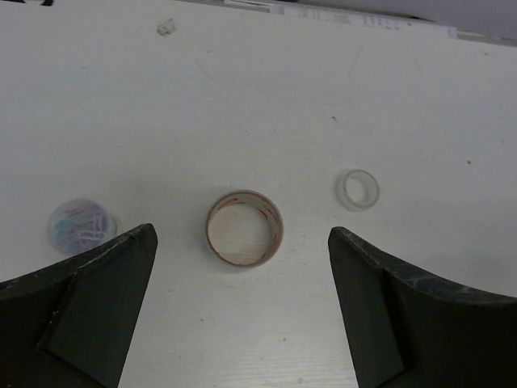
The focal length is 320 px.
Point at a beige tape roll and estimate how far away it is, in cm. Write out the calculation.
Location: (241, 197)
Opposite edges: (238, 265), (250, 191)
Size in the image = sqrt((250 - 238)**2 + (265 - 191)**2) = 75 px
Physical size ~ 8.9 cm
Depth = focal length * physical size / size in the image = 320 * 8.9 / 75 = 38.0 cm
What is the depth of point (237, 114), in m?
0.420
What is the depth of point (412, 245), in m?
0.406
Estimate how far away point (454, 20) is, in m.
0.532
